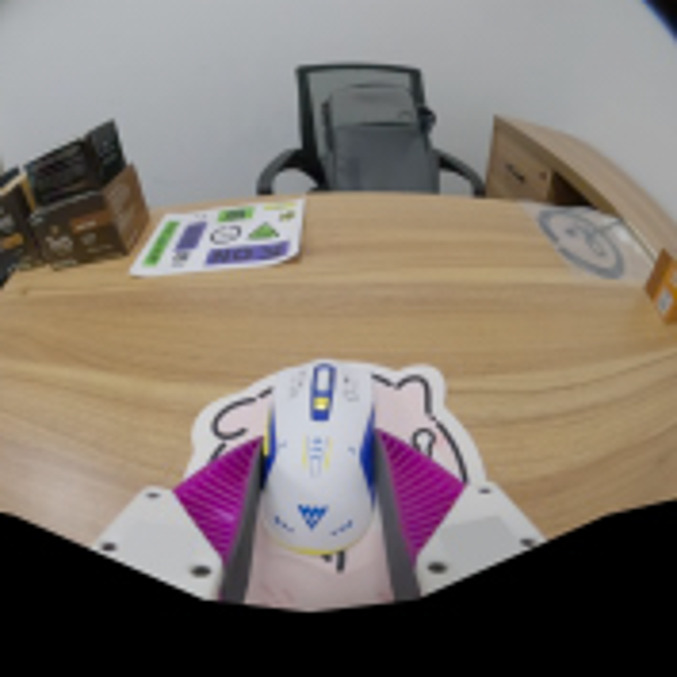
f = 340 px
> More than 0.35 metres between the camera and the point at (74, 522)? Write 1 for yes and 0 for no.
0
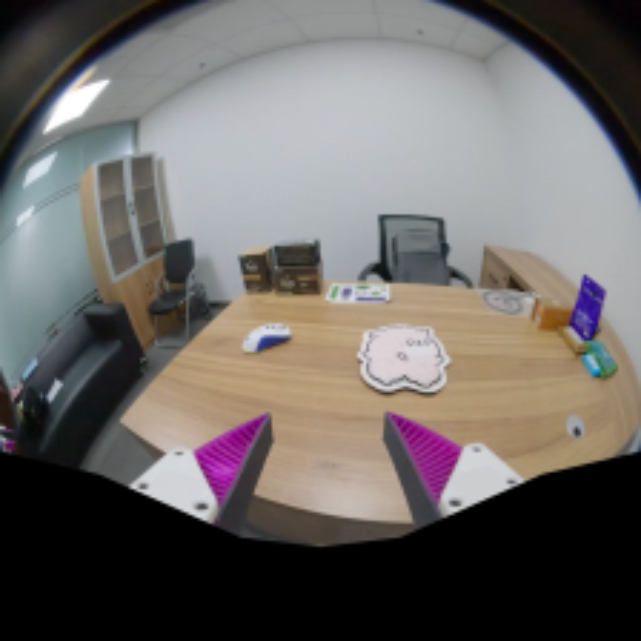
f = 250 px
> More than 2 metres between the camera and the point at (339, 293)? Write 1 for yes and 0 for no.
0
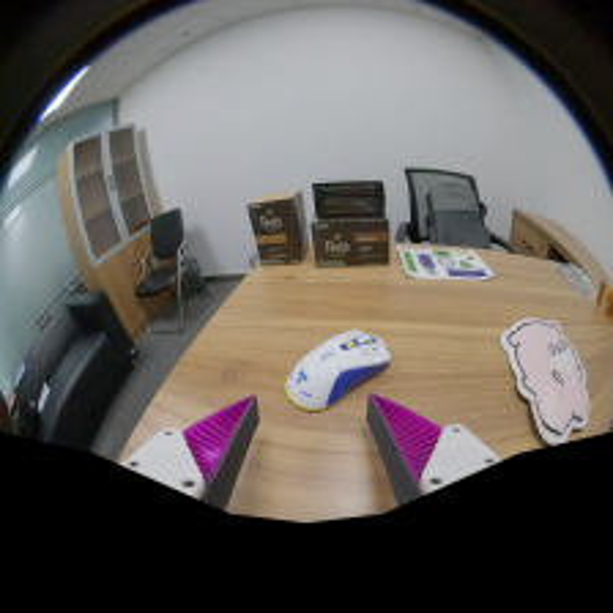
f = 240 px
> More than 0.04 metres between the camera and the point at (444, 463)? Write 1 for yes and 0 for no.
1
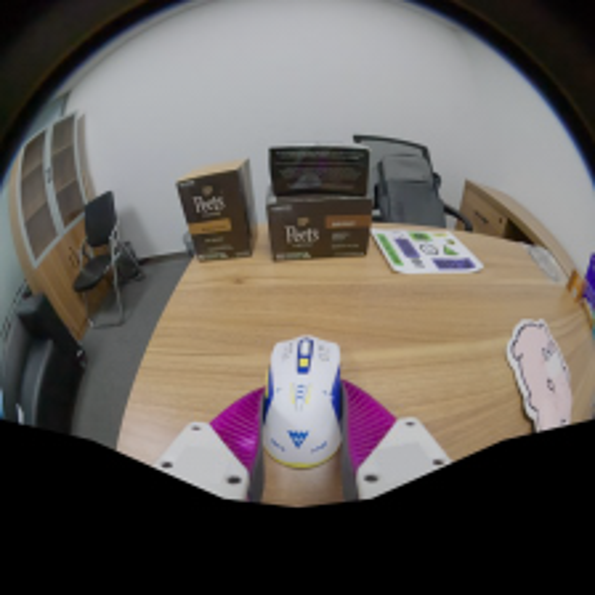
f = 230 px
> More than 0.4 metres between the camera and the point at (346, 290)? Write 1 for yes and 0 for no.
0
